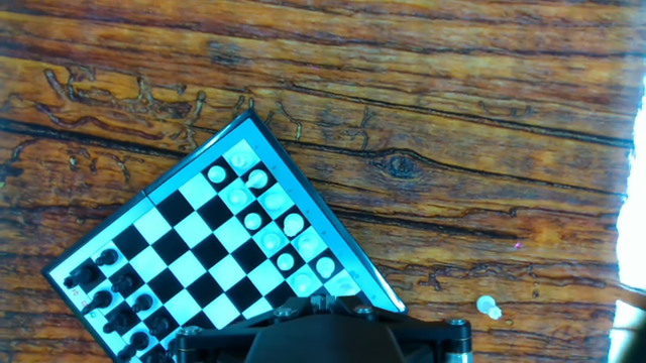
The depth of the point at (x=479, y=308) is 15 inches.
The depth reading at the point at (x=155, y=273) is 15 inches.
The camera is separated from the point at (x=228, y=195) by 15 inches.
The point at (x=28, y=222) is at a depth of 15 inches.
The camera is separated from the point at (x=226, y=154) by 15 inches.
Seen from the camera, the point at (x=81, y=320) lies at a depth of 15 inches.
